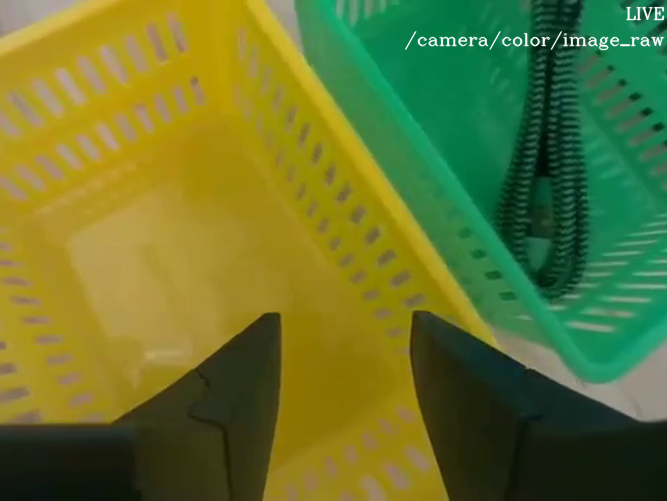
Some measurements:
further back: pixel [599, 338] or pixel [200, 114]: pixel [200, 114]
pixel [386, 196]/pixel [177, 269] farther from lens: pixel [177, 269]
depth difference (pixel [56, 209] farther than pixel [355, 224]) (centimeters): 2
